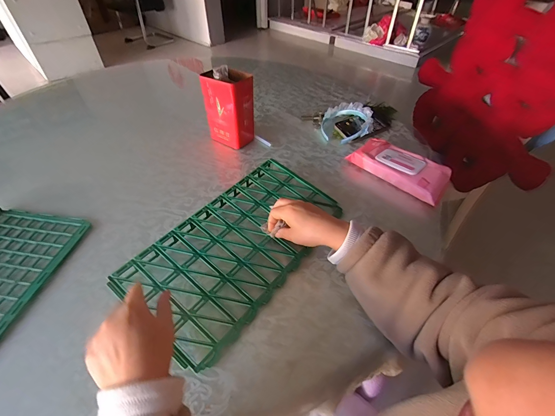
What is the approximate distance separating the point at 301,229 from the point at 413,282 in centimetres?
16.7

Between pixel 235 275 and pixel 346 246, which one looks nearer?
pixel 346 246

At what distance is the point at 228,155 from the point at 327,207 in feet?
0.904

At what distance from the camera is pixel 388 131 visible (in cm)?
75.1

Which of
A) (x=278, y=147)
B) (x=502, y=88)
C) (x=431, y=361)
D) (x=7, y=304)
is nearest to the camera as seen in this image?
(x=431, y=361)

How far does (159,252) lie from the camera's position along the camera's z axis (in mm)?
439

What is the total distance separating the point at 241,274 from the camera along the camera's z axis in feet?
1.447

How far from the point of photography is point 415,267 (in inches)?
14.34

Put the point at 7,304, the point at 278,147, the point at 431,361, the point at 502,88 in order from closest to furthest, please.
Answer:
1. the point at 431,361
2. the point at 7,304
3. the point at 278,147
4. the point at 502,88

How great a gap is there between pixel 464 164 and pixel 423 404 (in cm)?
109.3

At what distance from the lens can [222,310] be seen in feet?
1.319

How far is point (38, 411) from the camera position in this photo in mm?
319

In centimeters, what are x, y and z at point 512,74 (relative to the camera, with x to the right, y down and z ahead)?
(73.3, -41.7, 86.9)

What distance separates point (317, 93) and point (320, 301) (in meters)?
0.689

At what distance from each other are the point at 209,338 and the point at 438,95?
106.3 cm

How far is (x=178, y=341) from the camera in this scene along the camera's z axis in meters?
0.373

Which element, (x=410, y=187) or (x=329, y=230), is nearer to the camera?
(x=329, y=230)

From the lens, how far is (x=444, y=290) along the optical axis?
0.353 meters

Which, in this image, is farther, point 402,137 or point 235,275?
point 402,137

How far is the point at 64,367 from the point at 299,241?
13.72 inches

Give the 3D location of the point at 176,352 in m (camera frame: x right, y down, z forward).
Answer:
(-0.130, 0.187, 0.360)

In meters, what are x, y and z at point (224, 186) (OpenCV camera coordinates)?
(-0.113, -0.045, 0.593)

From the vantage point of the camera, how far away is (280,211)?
44.6cm
